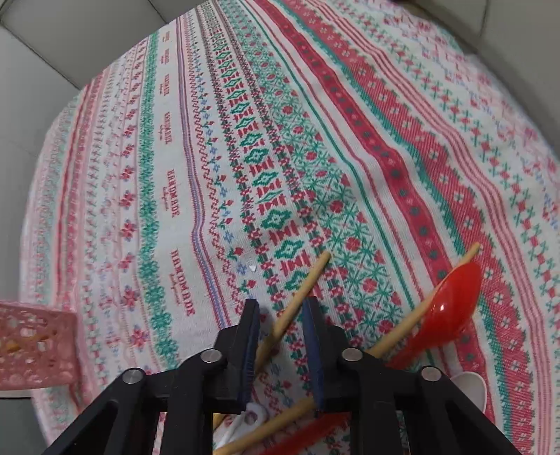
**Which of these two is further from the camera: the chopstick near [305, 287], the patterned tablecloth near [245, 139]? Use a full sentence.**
Seen from the camera, of the chopstick near [305, 287] and the patterned tablecloth near [245, 139] the further one is the patterned tablecloth.

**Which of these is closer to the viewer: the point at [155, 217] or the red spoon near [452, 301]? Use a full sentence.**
Measured from the camera, the closer of the point at [155, 217] and the red spoon near [452, 301] is the red spoon near [452, 301].

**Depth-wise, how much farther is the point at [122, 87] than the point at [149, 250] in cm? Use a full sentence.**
Depth-wise, the point at [122, 87] exceeds the point at [149, 250] by 9 centimeters.

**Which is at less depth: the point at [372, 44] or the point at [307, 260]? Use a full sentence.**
Measured from the camera, the closer of the point at [372, 44] and the point at [307, 260] is the point at [307, 260].

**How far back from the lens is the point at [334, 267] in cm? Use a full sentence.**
The point at [334, 267] sits 13 centimeters from the camera.

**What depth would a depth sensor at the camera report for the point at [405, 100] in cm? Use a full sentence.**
In this image, the depth of the point at [405, 100] is roughly 14 centimeters.

